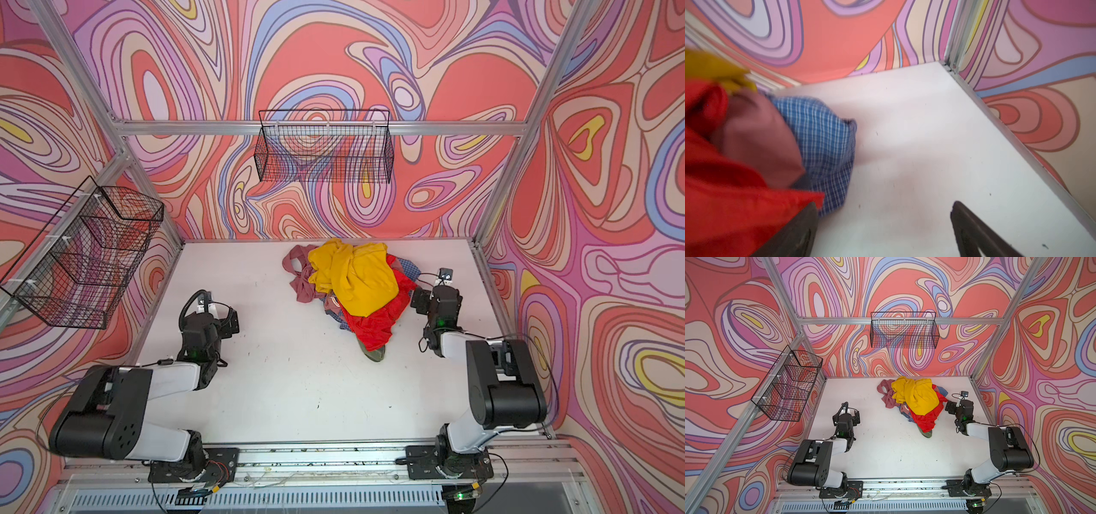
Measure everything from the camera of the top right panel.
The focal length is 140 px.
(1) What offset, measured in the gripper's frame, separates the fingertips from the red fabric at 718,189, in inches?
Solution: Left by 3.2 inches / up by 1.1 inches / back by 0.4 inches
